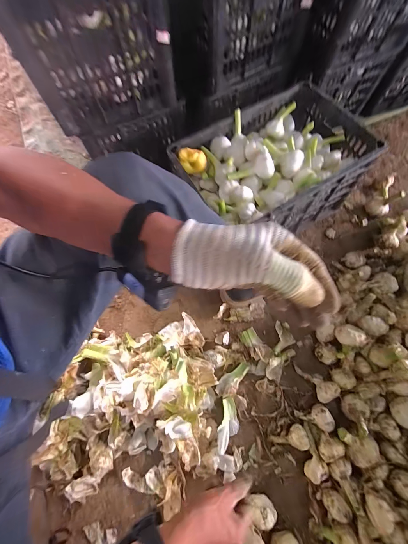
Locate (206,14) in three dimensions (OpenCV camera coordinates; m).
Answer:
(0.006, -0.555, 0.492)

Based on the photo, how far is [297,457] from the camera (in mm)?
508

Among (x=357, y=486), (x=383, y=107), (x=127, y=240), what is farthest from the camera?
(x=383, y=107)

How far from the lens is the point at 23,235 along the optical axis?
314 millimetres

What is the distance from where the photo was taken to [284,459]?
514 millimetres

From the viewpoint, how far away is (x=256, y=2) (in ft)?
1.572

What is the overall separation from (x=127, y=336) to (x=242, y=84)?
2.476 feet

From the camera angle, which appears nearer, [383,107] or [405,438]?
[405,438]

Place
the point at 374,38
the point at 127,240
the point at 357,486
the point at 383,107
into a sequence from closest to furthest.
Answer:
1. the point at 127,240
2. the point at 357,486
3. the point at 374,38
4. the point at 383,107

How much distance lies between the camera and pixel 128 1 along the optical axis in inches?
15.21

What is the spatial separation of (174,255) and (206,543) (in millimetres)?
410

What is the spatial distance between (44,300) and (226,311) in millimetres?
426

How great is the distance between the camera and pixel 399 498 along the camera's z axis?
439 millimetres

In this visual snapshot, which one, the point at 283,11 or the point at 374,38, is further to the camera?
the point at 374,38

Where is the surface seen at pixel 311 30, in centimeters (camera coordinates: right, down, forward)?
(27.5, -61.5, 58.1)

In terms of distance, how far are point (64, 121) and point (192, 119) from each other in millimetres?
327

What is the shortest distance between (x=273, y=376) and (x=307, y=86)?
0.767m

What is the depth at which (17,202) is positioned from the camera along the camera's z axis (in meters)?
0.237

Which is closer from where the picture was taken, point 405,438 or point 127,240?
point 127,240

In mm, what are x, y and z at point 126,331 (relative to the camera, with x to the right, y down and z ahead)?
(-209, 161, 617)

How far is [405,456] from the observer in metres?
0.466

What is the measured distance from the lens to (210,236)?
17.6cm

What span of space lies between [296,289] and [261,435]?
52.6 centimetres
